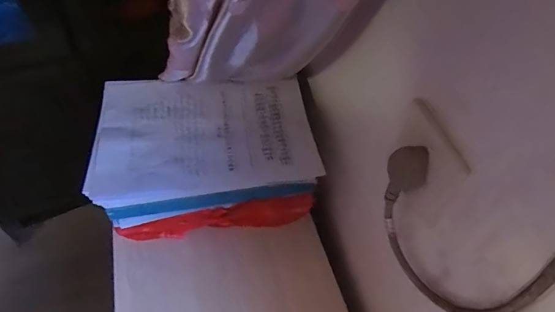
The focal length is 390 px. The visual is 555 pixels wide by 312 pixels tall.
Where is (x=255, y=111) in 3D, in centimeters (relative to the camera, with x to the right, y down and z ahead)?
(-3.4, -6.8, 58.9)

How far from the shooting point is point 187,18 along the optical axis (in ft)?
1.16

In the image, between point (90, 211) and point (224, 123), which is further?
point (90, 211)

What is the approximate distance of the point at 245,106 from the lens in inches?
23.34

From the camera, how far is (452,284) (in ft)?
1.16

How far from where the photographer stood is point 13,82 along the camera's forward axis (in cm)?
98.6

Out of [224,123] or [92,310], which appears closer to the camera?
[224,123]

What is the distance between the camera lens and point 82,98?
1.11m

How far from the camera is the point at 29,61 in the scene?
96.3 cm

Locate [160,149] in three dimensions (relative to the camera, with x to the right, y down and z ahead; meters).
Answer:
(-0.163, -0.009, 0.543)

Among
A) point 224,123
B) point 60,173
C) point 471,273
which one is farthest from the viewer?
point 60,173

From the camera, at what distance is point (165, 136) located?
559 mm

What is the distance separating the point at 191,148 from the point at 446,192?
345 mm

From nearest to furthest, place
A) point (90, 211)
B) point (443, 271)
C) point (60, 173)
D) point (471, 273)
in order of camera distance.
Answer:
point (471, 273) → point (443, 271) → point (60, 173) → point (90, 211)

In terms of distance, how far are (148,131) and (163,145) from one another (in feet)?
0.12

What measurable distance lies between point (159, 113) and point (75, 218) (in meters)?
1.14

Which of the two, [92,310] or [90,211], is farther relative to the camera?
[90,211]

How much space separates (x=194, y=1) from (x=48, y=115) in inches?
38.24

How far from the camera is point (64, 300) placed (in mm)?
1392

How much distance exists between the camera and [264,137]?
0.57m

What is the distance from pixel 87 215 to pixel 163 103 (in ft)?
3.71

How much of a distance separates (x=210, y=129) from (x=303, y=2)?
0.27 meters

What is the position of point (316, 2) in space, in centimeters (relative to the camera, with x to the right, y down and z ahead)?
(3.6, -14.0, 35.5)
